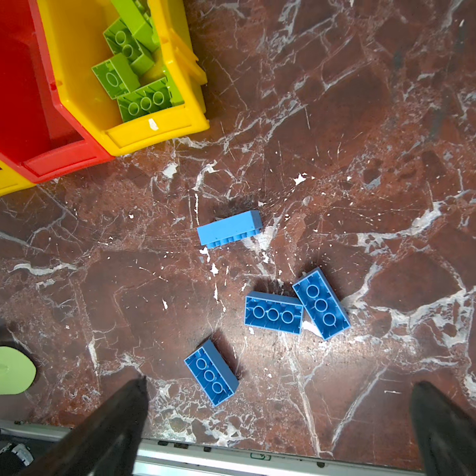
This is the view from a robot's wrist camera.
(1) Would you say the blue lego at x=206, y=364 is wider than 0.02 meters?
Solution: yep
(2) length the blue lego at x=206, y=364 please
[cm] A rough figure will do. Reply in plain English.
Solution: Lengthwise, the blue lego at x=206, y=364 comes in at around 7 centimeters.
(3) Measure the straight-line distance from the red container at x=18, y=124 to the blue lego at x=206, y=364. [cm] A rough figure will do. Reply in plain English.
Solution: The direct distance between the red container at x=18, y=124 and the blue lego at x=206, y=364 works out to 35 centimeters.
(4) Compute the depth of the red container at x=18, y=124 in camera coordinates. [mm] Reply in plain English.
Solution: Looking through the camera, the red container at x=18, y=124 is about 320 millimeters away.
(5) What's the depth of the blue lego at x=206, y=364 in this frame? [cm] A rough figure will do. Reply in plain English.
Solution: From the viewpoint of this photo, the blue lego at x=206, y=364 is 32 centimeters away.
